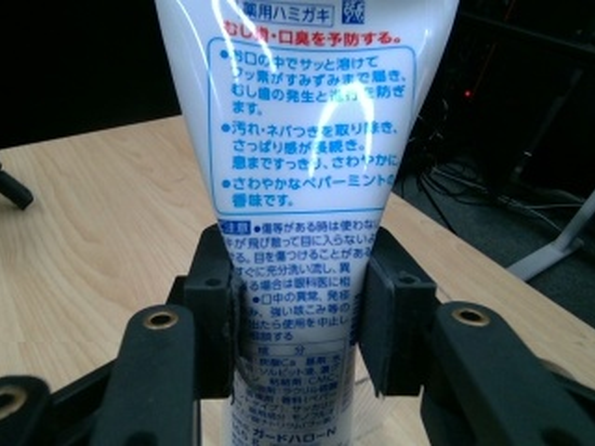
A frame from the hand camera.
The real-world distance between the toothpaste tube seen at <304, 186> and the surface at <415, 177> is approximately one hundred ninety-nine centimetres.
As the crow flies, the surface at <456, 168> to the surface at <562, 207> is forty-seven centimetres.
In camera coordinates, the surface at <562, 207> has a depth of one hundred ninety centimetres.
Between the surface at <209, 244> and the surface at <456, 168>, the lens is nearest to the surface at <209, 244>.
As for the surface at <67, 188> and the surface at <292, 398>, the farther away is the surface at <67, 188>.
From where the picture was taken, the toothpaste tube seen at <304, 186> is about eight centimetres away.
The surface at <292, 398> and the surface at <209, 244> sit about four centimetres from each other.
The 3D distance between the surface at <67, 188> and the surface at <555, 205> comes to two hundred three centimetres.
